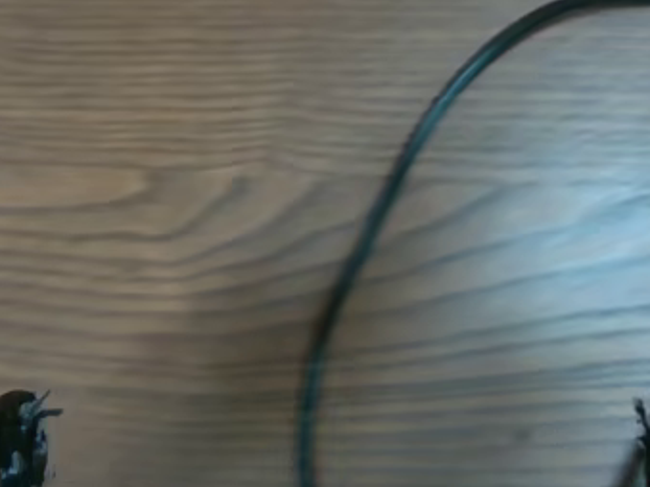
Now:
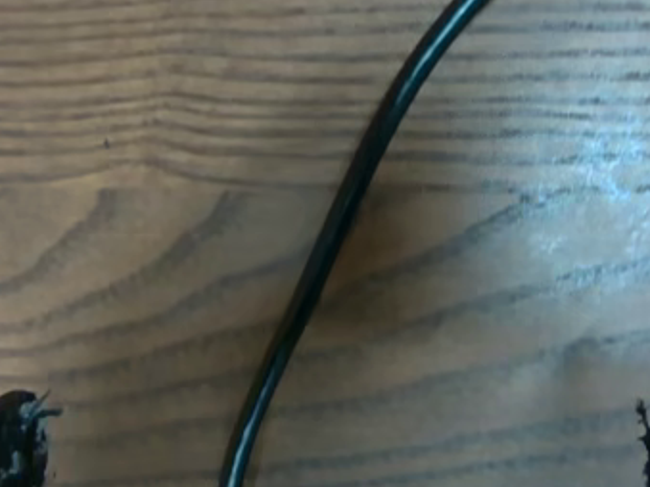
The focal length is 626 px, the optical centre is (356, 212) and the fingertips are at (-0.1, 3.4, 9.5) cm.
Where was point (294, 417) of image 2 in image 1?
[354, 321]
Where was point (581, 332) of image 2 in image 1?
[535, 269]
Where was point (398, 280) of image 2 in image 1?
[423, 235]
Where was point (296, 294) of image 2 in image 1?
[356, 244]
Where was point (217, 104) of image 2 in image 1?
[313, 126]
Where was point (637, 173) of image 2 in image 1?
[570, 174]
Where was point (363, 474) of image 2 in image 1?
[397, 358]
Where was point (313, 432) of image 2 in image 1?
[366, 330]
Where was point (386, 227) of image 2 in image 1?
[417, 203]
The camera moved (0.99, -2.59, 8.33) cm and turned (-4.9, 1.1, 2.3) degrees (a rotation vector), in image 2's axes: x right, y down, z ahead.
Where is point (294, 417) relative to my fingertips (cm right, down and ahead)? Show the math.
In image 1: (354, 321)
Lens distortion: small
With the camera's turn undone = (354, 321) rotated by (4.9, -1.1, -2.3) degrees = (345, 267)
Parallax in y = 267 - 417 = -150 px
Pixels from centre = 267 - 212 = 55 px
Depth = (focal length * move down - pixels from centre * move ahead) / parallax = (626 * (-2.59) - 55 * 8.33) / (-150) = (-1621.34 - 458.15) / (-150) = -2079.49 / (-150) = 13.9 cm
Right of the camera = (x - centre x) * depth / focal length = (294 - 356) * 13.9 / 626 = -1.4 cm
Down from the camera = (y - centre y) * depth / focal length = (417 - 212) * 13.9 / 626 = 4.6 cm
From the fingertips = (right, down, depth) - fingertips = (-1.4, 4.6, 13.9) - (-0.1, 3.4, 9.5) = (-1.3, 1.2, 4.4) cm
Would the fingertips close on that exact spot? no
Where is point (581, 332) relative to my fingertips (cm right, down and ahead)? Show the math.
In image 1: (535, 269)
Lens distortion: small
With the camera's turn undone = (535, 269) rotated by (4.9, -1.1, -2.3) degrees = (522, 208)
Parallax in y = 208 - 332 = -124 px
Pixels from centre = 208 - 212 = -4 px
Depth = (focal length * move down - pixels from centre * move ahead) / parallax = (626 * (-2.59) - (-4) * 8.33) / (-124) = (-1621.34 - (-33.32)) / (-124) = -1588.02 / (-124) = 12.8 cm
Right of the camera = (x - centre x) * depth / focal length = (581 - 356) * 12.8 / 626 = 4.6 cm
Down from the camera = (y - centre y) * depth / focal length = (332 - 212) * 12.8 / 626 = 2.5 cm
From the fingertips = (right, down, depth) - fingertips = (4.6, 2.5, 12.8) - (-0.1, 3.4, 9.5) = (4.7, -0.9, 3.3) cm
Would the fingertips close on that exact spot? no
